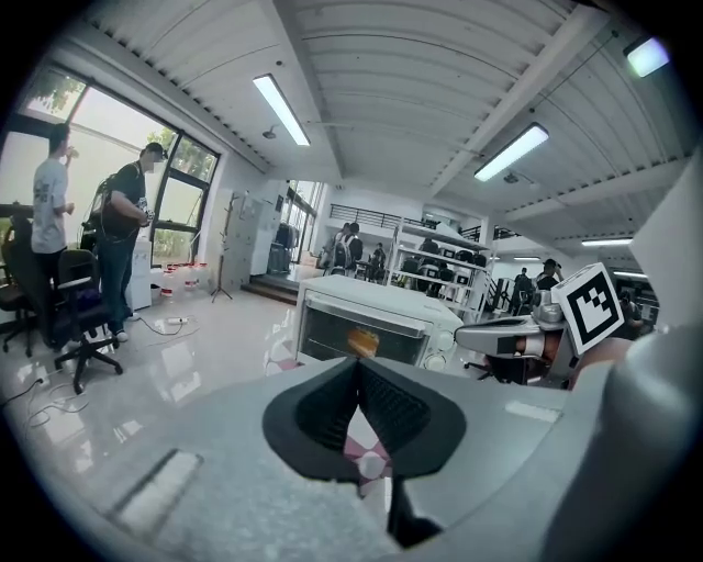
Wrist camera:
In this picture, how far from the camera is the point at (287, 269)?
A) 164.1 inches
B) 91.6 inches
A

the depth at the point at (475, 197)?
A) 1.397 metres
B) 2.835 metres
B

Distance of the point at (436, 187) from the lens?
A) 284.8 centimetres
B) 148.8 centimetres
A

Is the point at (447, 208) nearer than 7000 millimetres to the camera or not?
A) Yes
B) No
A

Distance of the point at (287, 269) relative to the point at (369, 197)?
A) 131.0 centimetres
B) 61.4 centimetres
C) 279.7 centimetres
C

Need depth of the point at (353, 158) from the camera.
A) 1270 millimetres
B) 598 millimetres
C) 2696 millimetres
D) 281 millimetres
C

